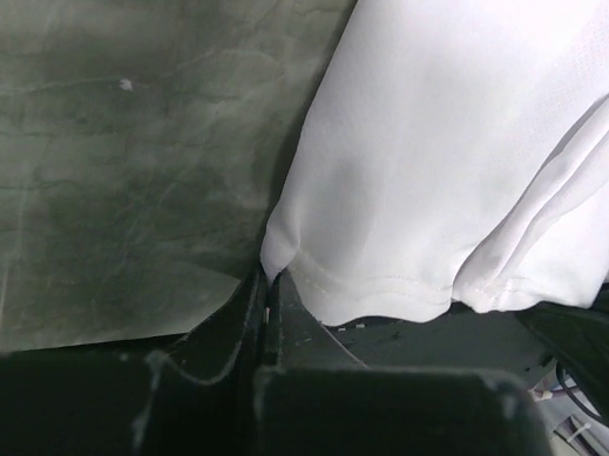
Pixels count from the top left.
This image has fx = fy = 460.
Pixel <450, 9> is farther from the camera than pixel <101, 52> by 32mm.
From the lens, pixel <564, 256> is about 227mm away.
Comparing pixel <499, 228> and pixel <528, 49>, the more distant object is pixel <499, 228>.
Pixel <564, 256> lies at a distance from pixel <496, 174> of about 85mm.
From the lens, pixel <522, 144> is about 169mm away.
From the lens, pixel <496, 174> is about 172mm away.
